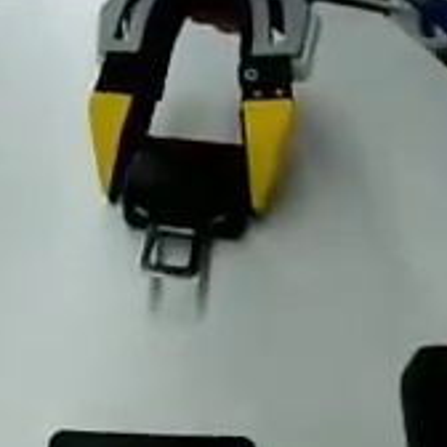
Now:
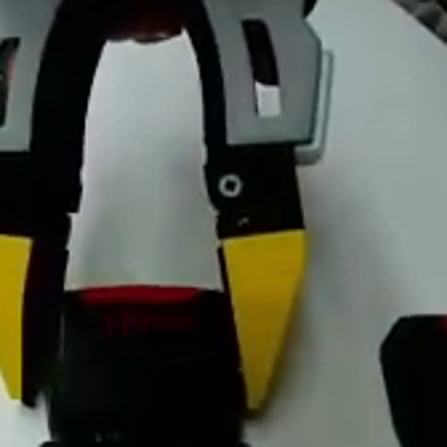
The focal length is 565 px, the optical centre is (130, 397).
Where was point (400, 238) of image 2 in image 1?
[429, 280]
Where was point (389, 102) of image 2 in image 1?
[429, 155]
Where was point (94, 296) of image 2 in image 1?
moved
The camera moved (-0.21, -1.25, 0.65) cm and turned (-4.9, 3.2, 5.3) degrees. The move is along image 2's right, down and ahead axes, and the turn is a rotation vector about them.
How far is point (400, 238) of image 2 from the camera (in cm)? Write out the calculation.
Same point in image 1: (429, 280)
Lens distortion: too large to triangulate
Depth by eye: about 20.1 cm
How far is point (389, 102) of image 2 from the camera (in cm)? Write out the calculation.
Same point in image 1: (429, 155)
Lens distortion: too large to triangulate
Depth by eye: about 26.5 cm
